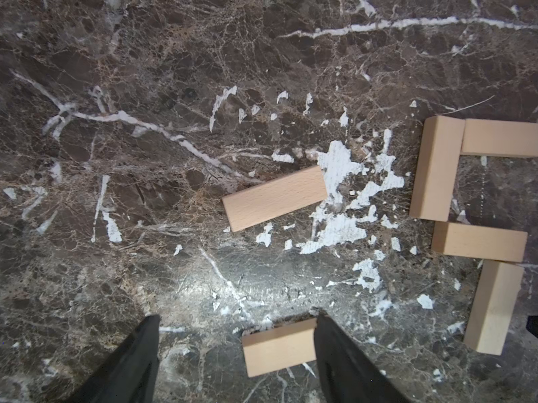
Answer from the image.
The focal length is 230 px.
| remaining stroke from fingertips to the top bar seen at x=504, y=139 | 15.3 centimetres. |
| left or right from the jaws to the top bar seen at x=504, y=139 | Right. |
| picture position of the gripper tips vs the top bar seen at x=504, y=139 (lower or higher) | Lower. |
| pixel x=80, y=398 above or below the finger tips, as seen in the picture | Below. |
